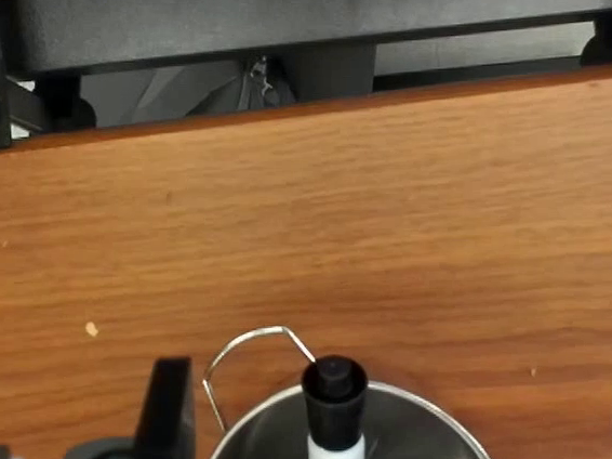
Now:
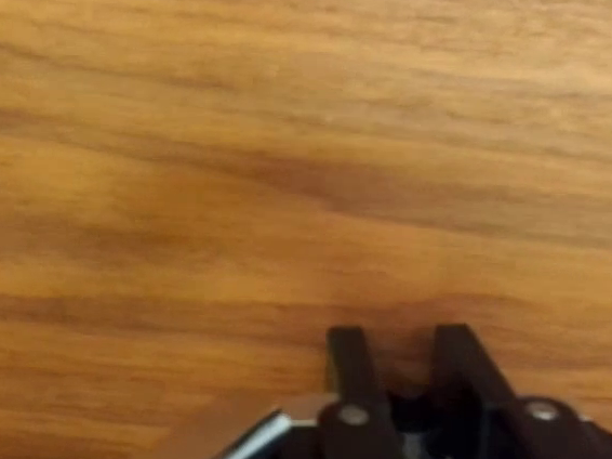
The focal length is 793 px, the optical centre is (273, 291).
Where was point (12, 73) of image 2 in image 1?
[581, 342]
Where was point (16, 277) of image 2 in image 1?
out of view
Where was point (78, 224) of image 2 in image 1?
out of view
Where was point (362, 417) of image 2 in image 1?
on the gripper
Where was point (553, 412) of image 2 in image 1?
on the gripper
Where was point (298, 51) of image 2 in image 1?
out of view
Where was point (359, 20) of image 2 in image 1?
out of view
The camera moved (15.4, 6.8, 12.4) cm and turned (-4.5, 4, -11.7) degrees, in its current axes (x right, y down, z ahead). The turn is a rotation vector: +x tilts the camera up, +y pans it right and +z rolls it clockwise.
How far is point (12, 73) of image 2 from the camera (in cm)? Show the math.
In image 1: (581, 342)
Lens distortion: small
Without the rotation = (581, 342) rotated by (4.5, -4, 11.7) degrees = (508, 334)
Shift in x = 508 - 12 = 496 px
Pixels from centre = 508 - 273 = 235 px
Depth = (focal length · move right - pixels from centre · move ahead) / shift = (793 · 15.4 - 235 · 12.4) / 496 = (12212.2 - 2914) / 496 = 9298.2 / 496 = 18.7 cm
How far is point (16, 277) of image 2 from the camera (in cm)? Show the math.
In image 1: out of view, so can't triangulate
Depth by eye ≈ 19.2 cm
